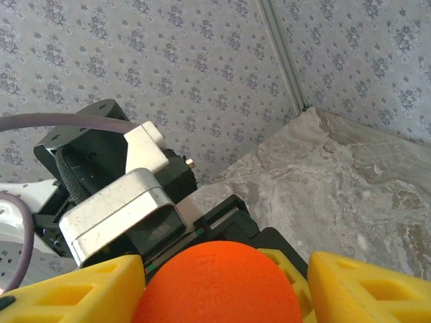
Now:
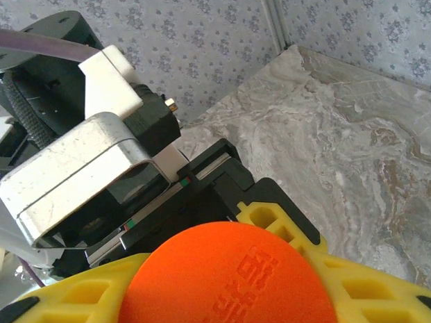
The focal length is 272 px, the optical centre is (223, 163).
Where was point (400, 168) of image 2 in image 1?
[426, 234]
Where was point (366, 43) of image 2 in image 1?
[382, 108]
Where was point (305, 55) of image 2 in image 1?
[323, 117]
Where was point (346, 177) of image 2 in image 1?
[369, 241]
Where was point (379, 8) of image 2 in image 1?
[390, 79]
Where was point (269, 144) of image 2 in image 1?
[289, 203]
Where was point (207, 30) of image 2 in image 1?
[230, 95]
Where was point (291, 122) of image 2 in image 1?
[310, 182]
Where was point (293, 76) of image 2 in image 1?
[312, 137]
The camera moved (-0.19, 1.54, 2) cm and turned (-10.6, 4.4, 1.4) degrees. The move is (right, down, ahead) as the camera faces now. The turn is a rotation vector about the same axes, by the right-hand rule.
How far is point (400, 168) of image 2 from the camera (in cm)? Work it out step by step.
Match in image 1: (426, 234)
Lens distortion: small
Corrected for the turn = (426, 234) rotated by (10.6, -4.4, -1.4) degrees = (391, 176)
Shift in x = 391 - 400 = -9 px, too small to triangulate
Estimated depth ~ 46.7 cm
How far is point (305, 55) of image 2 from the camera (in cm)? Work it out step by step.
Match in image 1: (323, 117)
Lens distortion: small
Corrected for the turn = (323, 117) rotated by (10.6, -4.4, -1.4) degrees = (302, 63)
Shift in y = 63 - 55 = 8 px, too small to triangulate
Estimated depth ~ 76.5 cm
